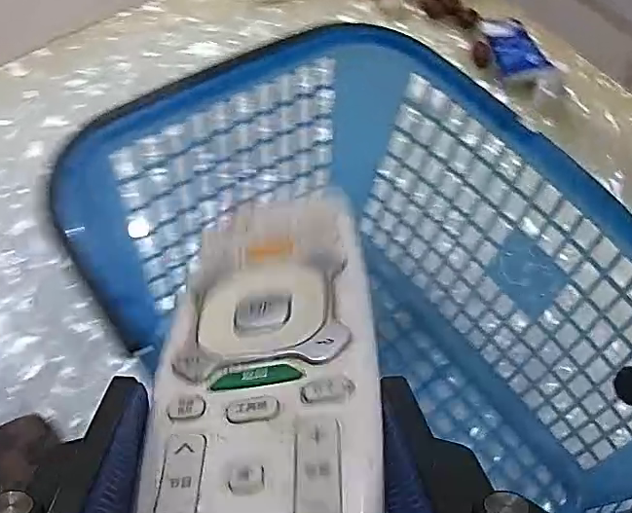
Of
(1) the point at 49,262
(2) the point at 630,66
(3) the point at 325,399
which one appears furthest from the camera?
(2) the point at 630,66

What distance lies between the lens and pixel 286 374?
112 millimetres

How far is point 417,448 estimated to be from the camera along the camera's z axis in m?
0.093

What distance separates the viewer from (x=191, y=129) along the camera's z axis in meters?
0.240

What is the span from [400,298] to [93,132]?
19.4 centimetres

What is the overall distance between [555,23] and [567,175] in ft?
4.686

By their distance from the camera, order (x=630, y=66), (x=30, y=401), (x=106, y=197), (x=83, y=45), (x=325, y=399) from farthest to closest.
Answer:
(x=630, y=66)
(x=83, y=45)
(x=30, y=401)
(x=106, y=197)
(x=325, y=399)

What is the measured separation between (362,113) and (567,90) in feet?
0.923

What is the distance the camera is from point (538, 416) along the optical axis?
29.6 cm

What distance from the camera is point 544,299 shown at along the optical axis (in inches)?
10.55

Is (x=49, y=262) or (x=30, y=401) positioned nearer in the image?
(x=30, y=401)

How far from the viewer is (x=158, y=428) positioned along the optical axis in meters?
0.107

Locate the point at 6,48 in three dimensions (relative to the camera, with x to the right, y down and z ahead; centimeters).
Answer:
(-67.1, -45.6, 112.8)

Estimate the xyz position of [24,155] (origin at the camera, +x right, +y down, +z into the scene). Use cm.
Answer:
(-20.1, -7.0, 37.7)

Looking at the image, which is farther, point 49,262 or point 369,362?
point 49,262

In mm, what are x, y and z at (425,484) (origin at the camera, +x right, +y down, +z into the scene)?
(17, 34, 85)

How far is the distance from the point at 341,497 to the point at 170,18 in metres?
0.467

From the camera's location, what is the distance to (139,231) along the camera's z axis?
24.9 cm

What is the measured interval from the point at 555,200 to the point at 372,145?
0.103 meters

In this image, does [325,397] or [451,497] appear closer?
[451,497]

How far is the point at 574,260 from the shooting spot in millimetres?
245

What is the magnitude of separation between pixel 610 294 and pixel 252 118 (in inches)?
6.85

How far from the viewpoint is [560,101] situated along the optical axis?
0.445 m
